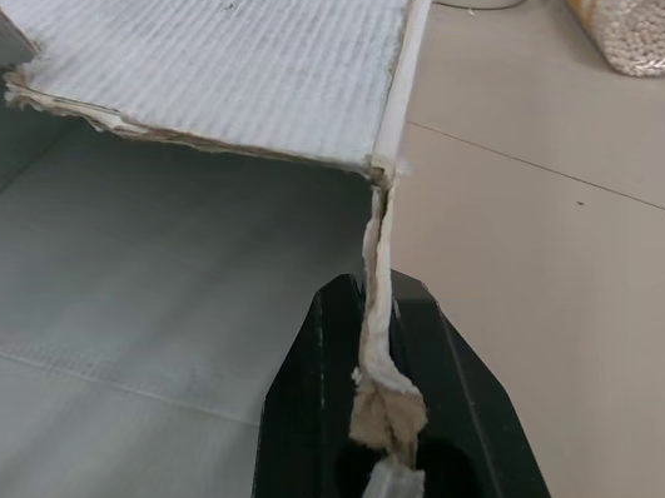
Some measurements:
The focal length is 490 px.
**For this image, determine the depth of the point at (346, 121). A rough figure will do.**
It's about 0.07 meters away.

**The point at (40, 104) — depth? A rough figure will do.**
It's 0.07 meters away.

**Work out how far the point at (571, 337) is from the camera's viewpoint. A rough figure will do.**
Depth: 0.15 meters.

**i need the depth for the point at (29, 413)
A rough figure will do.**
Close to 0.12 meters.

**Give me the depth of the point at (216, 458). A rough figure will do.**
Roughly 0.12 meters.

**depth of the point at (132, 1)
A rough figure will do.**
Estimated at 0.09 meters.

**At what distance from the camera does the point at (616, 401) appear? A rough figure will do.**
Around 0.13 meters.

